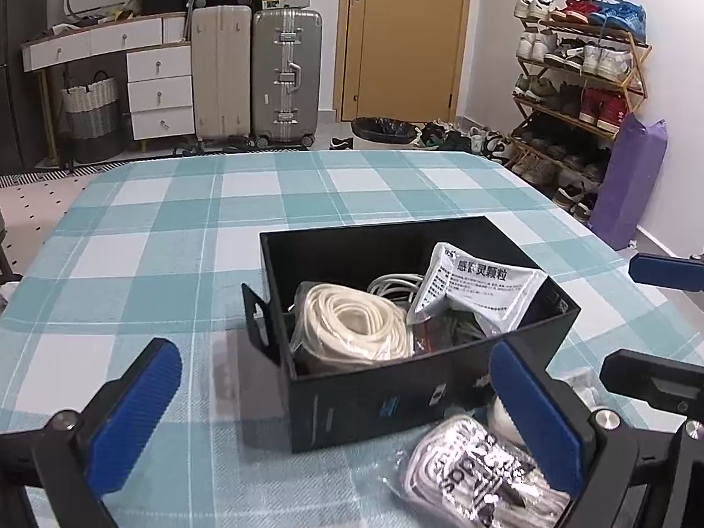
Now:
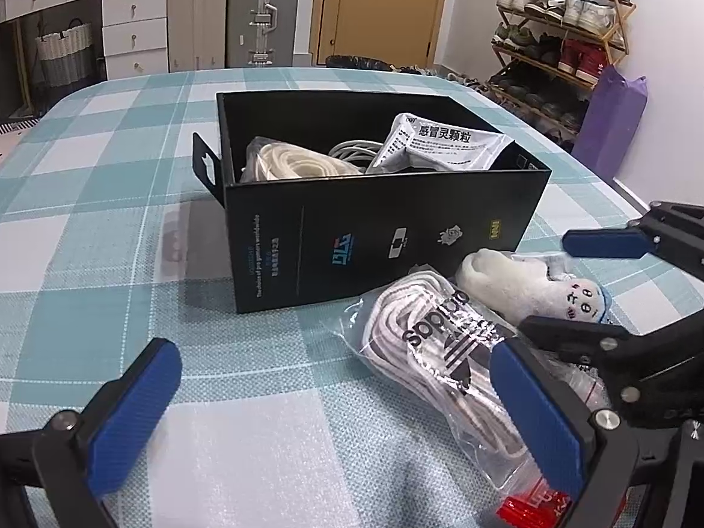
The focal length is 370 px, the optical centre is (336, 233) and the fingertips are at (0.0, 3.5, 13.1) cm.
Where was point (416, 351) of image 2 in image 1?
[449, 496]
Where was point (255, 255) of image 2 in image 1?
[312, 420]
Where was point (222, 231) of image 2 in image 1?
[272, 377]
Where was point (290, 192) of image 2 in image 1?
[345, 379]
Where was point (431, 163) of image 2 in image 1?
[470, 311]
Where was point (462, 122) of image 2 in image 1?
[497, 251]
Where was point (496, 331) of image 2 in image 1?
[518, 466]
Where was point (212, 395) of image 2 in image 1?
[275, 527]
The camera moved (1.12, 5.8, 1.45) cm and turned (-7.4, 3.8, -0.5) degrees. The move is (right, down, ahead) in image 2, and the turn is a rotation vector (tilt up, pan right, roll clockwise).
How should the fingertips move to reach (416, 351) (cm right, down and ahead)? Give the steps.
In image 1: (449, 496)
Lens distortion: too large to triangulate
Estimated depth ≈ 14.0 cm
Right of the camera ≈ 3.2 cm
Down from the camera ≈ 4.7 cm
Offset = (right, down, depth) − fingertips = (3.2, 4.7, 14.0) − (0.0, 3.5, 13.1) = (3.2, 1.2, 0.9) cm
Between the fingers? maybe
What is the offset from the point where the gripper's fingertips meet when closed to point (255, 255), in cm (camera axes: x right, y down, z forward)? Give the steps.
In image 1: (312, 420)
Lens distortion: too large to triangulate
Estimated depth ≈ 15.5 cm
Right of the camera = (x − centre x) × depth ÷ focal length = (255 − 336) × 15.5 ÷ 370 = -3.4 cm
Down from the camera = (y − centre y) × depth ÷ focal length = (255 − 233) × 15.5 ÷ 370 = 0.9 cm
Offset = (right, down, depth) − fingertips = (-3.4, 0.9, 15.5) − (0.0, 3.5, 13.1) = (-3.4, -2.6, 2.4) cm
Between the fingers? no
